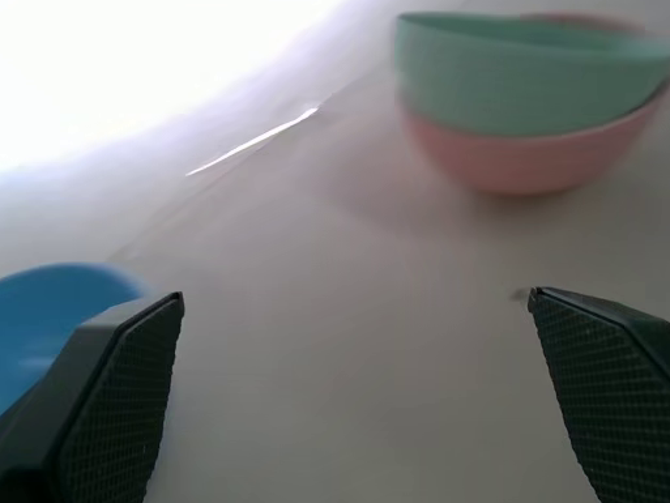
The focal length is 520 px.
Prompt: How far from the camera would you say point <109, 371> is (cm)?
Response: Close to 6.7 centimeters.

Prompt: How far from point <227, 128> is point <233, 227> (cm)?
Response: They're about 12.5 centimeters apart.

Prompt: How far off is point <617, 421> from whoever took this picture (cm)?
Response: Estimated at 7.6 centimeters.

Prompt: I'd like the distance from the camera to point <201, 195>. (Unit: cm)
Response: Point <201, 195> sits about 33.6 centimeters away.

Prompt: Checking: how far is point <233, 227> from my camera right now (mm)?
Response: Close to 303 millimeters.

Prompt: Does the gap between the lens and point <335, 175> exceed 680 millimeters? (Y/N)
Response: N

